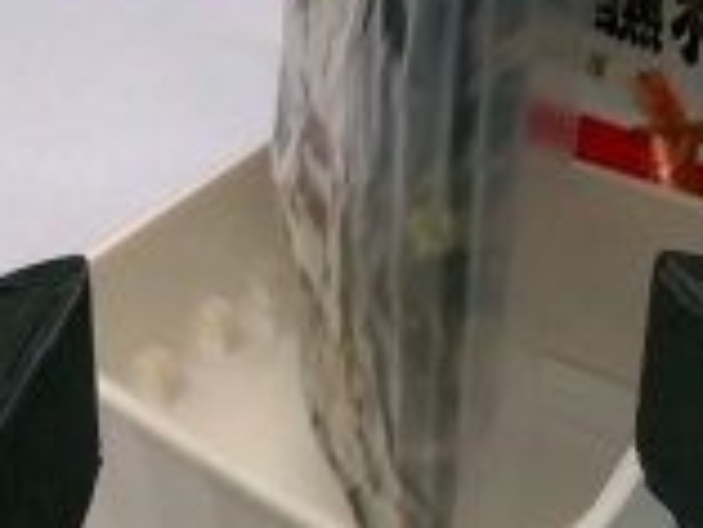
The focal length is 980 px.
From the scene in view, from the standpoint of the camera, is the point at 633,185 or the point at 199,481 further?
the point at 633,185

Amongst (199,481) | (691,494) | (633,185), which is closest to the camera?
(691,494)

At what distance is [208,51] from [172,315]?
226 mm

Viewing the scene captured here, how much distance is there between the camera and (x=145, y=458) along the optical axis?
155mm

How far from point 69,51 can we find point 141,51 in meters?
0.036

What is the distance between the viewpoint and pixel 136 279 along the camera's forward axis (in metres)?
0.248

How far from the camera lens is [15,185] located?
0.363 meters

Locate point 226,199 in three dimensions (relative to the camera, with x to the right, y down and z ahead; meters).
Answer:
(-0.035, -0.018, 0.269)

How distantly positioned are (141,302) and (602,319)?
120 mm

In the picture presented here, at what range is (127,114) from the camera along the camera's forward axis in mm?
409

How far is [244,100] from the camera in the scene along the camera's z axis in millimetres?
415

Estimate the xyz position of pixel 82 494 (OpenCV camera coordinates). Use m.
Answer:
(-0.026, 0.022, 0.092)

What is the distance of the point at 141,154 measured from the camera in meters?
0.380

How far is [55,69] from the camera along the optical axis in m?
0.446

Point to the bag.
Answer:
(458, 123)

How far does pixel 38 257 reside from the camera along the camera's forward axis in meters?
0.326

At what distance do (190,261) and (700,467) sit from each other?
190 mm
